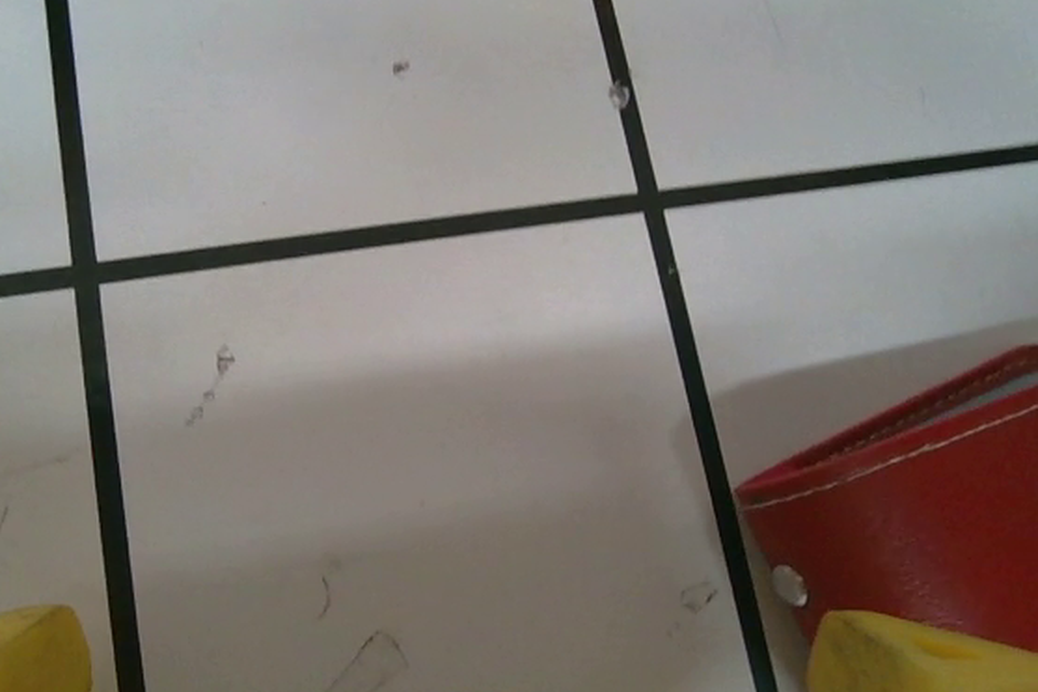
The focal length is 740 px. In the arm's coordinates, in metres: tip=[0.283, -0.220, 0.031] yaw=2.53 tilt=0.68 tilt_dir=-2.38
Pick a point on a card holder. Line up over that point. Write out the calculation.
Card holder: at (917, 495)
Where the gripper would land: (424, 623)
Gap right in the image ≈ 0.068 m
Gap up in the image ≈ 0.018 m
Image right, in the arm's axes = (cos(yaw), sin(yaw)) = (cos(2.53), sin(2.53)) = (-0.819, 0.574)
Image up, in the arm's axes = (-sin(yaw), cos(yaw)) = (-0.574, -0.819)
Move = gap right × image right + gap up × image up = 0.068 × (-0.819, 0.574) + 0.018 × (-0.574, -0.819) = (-0.066, 0.024) m
New position = tip + move = (0.283, -0.220) + (-0.066, 0.024) = (0.217, -0.196) m
Distance to move = √((-0.066)² + 0.024²) = 0.070 m
Lined up already (within 0.02 m)? 0.070 ≥ 0.02, so no
